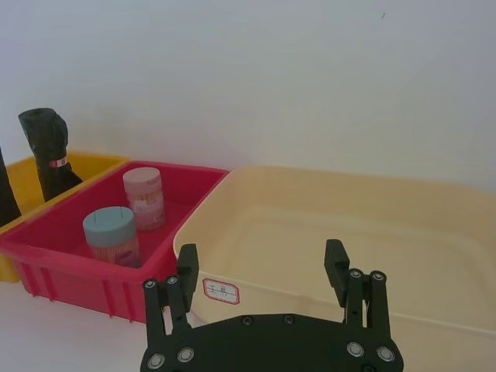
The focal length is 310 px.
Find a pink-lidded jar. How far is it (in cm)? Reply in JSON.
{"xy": [142, 181], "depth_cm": 40.2}
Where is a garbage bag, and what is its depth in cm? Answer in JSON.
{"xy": [45, 129], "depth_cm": 40.8}
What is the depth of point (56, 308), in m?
0.315
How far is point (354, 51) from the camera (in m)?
0.375
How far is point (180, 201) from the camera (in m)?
0.499
